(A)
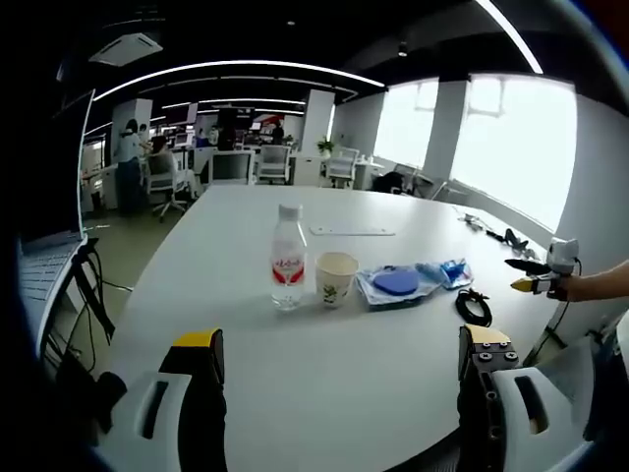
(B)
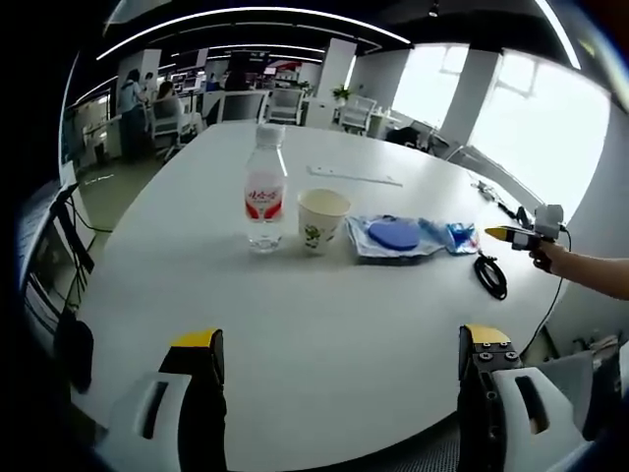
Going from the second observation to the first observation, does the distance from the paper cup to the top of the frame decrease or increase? increase
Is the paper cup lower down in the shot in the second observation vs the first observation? no
